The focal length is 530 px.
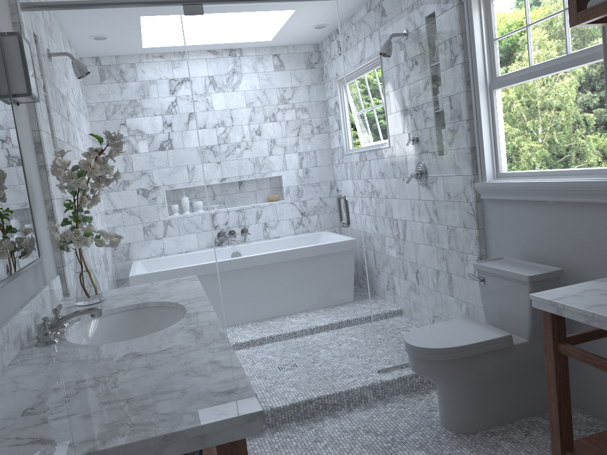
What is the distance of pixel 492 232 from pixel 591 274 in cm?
72

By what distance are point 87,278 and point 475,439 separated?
188cm

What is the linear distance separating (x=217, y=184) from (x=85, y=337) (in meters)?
5.05

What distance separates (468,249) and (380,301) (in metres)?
1.20

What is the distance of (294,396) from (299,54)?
5.97m

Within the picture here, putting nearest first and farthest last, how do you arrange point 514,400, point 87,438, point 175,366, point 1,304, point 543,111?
point 87,438 → point 175,366 → point 1,304 → point 514,400 → point 543,111

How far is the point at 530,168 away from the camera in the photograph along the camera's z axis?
13.6 m

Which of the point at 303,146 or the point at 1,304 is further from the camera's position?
the point at 303,146

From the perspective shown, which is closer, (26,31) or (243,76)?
(26,31)

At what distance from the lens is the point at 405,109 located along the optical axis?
252 inches

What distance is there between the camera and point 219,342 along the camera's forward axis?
1.50 m

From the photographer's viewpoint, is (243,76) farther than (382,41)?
Yes

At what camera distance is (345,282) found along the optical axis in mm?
6124

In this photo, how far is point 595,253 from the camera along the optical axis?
2.35 metres

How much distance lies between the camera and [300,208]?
6910mm

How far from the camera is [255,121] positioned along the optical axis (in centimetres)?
720

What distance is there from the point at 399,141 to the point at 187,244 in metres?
2.89

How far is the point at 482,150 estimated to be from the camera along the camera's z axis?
299 cm

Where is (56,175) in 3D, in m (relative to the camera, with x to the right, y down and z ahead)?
(-1.00, -0.21, 2.13)

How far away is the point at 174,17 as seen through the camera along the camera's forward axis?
7441 millimetres

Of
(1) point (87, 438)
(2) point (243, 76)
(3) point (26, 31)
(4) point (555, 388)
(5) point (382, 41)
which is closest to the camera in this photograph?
(1) point (87, 438)

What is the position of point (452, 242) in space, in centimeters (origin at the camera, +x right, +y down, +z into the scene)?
(161, 16, 567)

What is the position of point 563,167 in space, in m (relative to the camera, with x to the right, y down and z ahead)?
(6.48, -1.50, 13.10)
